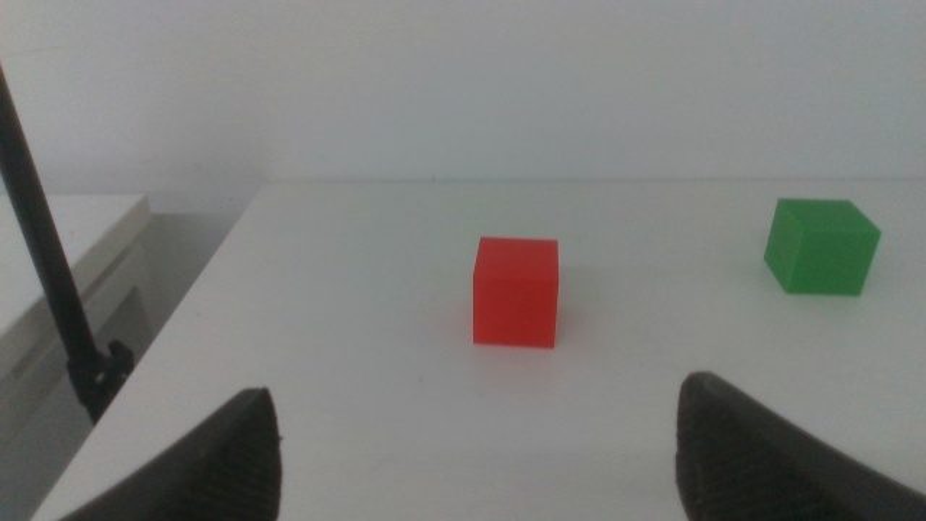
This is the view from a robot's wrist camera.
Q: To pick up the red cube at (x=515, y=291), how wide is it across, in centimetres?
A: 5.1 centimetres
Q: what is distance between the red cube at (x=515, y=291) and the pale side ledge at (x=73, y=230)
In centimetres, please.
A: 41.5 centimetres
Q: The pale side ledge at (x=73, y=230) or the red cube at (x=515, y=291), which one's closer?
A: The red cube
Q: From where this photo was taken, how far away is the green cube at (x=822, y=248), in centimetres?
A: 45.3 centimetres
